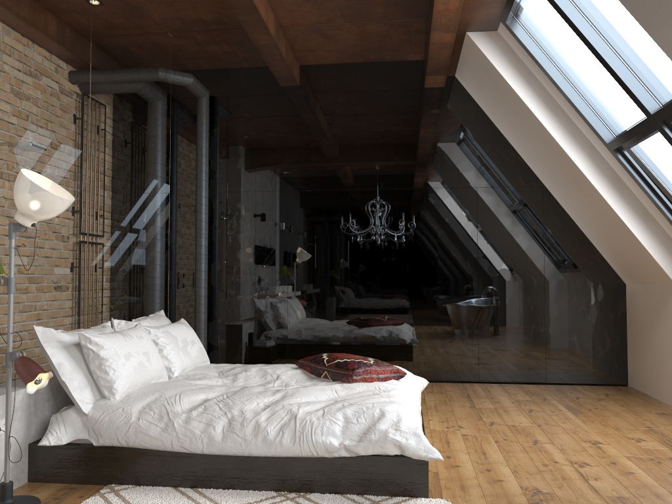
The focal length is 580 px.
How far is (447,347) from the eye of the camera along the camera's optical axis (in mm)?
5981

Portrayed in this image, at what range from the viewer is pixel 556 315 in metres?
5.87

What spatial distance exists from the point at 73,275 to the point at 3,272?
1.15 metres

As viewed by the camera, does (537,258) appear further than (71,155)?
Yes

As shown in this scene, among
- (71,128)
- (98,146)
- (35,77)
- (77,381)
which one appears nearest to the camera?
(77,381)

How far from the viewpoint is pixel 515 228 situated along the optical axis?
595cm

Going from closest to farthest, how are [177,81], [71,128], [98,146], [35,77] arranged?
[35,77] → [71,128] → [98,146] → [177,81]

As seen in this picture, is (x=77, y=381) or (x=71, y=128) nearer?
(x=77, y=381)

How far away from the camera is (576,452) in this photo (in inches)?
140

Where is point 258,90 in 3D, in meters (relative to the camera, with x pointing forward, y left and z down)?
(6.33, 0.84, -1.76)

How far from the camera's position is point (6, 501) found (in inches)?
104

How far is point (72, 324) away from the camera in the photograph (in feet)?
12.6

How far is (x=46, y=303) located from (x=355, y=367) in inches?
76.9

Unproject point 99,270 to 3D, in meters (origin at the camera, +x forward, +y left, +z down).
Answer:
(4.19, 1.70, 0.13)

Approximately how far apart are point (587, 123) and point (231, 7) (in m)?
2.93

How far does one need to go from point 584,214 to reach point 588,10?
2248mm

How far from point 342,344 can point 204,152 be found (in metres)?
2.49

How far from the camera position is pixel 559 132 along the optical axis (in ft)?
16.0

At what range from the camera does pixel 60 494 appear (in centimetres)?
288

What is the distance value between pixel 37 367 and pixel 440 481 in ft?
6.79

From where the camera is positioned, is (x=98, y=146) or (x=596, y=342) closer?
(x=98, y=146)

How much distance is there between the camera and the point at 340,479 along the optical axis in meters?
2.87

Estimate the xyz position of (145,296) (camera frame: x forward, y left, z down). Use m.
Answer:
(4.93, 1.62, 0.38)
